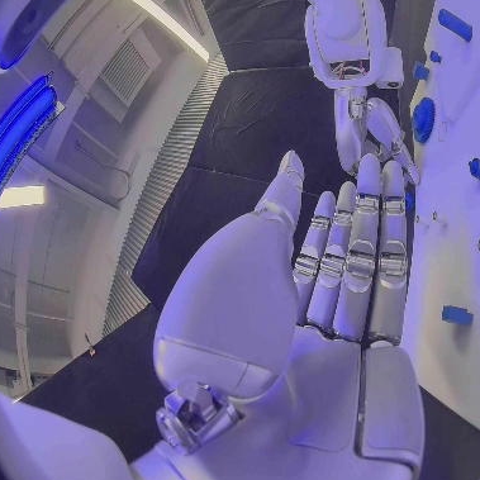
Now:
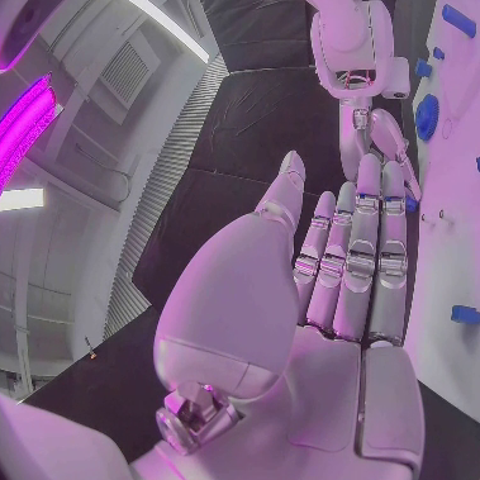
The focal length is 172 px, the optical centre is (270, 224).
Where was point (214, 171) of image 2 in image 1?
[214, 170]
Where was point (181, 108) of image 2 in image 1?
[181, 106]
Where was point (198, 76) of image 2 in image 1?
[198, 75]
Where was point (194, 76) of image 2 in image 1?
[194, 75]
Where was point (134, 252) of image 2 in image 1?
[134, 250]
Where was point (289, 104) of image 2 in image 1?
[289, 104]
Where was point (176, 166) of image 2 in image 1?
[176, 164]
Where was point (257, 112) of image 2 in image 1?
[257, 111]
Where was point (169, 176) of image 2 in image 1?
[169, 174]
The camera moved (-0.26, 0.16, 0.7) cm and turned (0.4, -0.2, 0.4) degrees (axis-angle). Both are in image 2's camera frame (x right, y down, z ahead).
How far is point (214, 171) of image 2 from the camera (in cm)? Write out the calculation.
In image 1: (214, 170)
Lens distortion: too large to triangulate
Depth ≈ 106.9 cm
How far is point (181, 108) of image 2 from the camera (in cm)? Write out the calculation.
In image 1: (181, 106)
Lens distortion: too large to triangulate
Depth ≈ 153.1 cm
